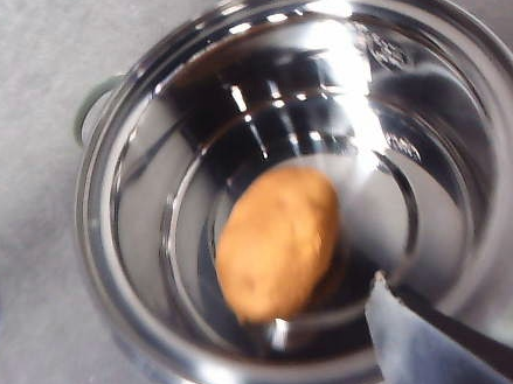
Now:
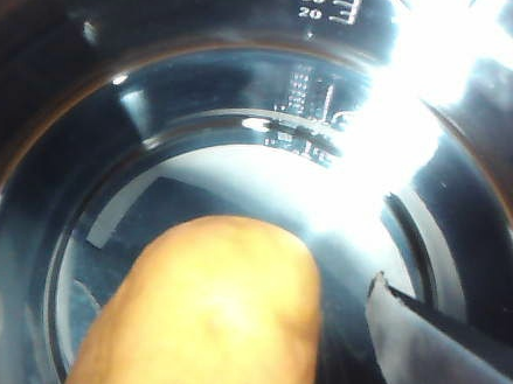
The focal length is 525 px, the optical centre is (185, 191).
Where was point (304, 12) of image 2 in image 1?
[327, 82]
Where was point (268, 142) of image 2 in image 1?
[326, 151]
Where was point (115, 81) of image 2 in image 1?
[246, 119]
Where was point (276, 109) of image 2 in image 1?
[327, 132]
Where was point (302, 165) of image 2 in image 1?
[345, 162]
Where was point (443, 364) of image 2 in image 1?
on the gripper
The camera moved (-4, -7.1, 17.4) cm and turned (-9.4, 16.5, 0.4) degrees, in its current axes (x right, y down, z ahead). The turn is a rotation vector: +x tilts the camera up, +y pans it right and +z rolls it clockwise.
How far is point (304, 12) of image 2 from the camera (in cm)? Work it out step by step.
Same point in image 1: (327, 82)
Lens distortion: small
With the camera's turn undone = (327, 82) rotated by (9.4, -16.5, -0.4) degrees = (174, -7)
Shift in x = 174 - 304 = -130 px
Pixels from centre = 174 - 185 = -11 px
Depth = (focal length * move right - pixels from centre * move ahead) / shift = (525 * (-4) - (-11) * 17.4) / (-130) = (-2100 - (-191.4)) / (-130) = -1908.6 / (-130) = 14.7 cm
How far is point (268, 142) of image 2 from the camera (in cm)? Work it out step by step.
Same point in image 1: (326, 151)
Lens distortion: small
With the camera's turn undone = (326, 151) rotated by (9.4, -16.5, -0.4) degrees = (172, 64)
Shift in x = 172 - 268 = -96 px
Pixels from centre = 172 - 185 = -13 px
Depth = (focal length * move right - pixels from centre * move ahead) / shift = (525 * (-4) - (-13) * 17.4) / (-96) = (-2100 - (-226.2)) / (-96) = -1873.8 / (-96) = 19.5 cm
